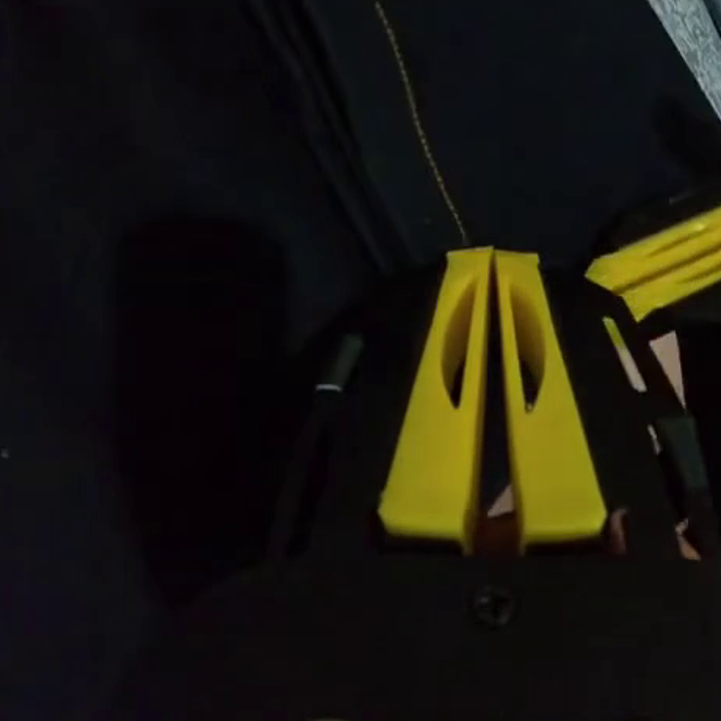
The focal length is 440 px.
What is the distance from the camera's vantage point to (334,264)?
5.49 inches

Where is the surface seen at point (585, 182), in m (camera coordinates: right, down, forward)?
(0.106, -0.084, 0.178)

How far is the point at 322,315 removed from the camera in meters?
0.140

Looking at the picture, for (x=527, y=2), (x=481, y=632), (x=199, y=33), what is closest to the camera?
(x=481, y=632)

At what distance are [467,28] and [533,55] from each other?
0.040m

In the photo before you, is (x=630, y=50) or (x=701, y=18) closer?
(x=630, y=50)

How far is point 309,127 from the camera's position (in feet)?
0.419

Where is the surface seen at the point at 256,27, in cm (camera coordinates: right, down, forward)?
(-4.2, -10.3, 11.8)

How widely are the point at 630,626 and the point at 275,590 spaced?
0.047 meters

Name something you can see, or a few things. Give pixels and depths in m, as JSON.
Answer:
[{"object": "dark blue jeans", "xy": [127, 165], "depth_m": 0.109}]

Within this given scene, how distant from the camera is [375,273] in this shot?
0.145 metres

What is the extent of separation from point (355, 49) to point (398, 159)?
0.040 m

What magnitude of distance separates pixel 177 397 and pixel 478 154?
135 mm

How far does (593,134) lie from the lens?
0.584 feet

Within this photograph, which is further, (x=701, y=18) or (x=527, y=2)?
(x=701, y=18)

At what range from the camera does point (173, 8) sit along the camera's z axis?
10.6cm

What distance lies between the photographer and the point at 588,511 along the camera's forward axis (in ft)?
0.200

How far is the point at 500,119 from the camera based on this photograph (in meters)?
0.155
